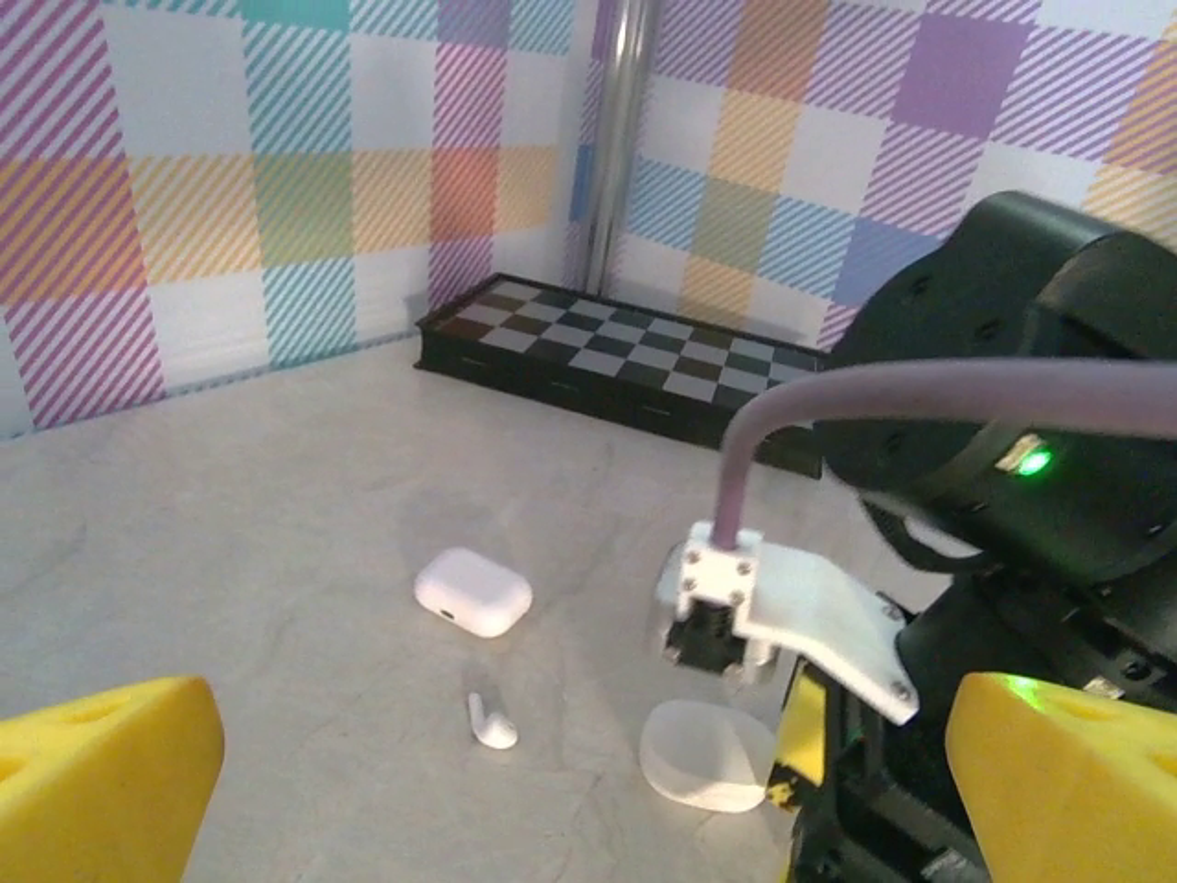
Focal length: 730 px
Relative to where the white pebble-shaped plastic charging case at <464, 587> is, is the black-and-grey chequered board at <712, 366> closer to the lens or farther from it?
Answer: Farther
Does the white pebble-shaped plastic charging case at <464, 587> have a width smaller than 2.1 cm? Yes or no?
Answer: No
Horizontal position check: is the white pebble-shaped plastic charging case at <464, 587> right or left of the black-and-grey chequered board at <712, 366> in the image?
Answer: Left
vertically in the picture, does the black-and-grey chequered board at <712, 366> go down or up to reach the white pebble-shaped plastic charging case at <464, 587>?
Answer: Down
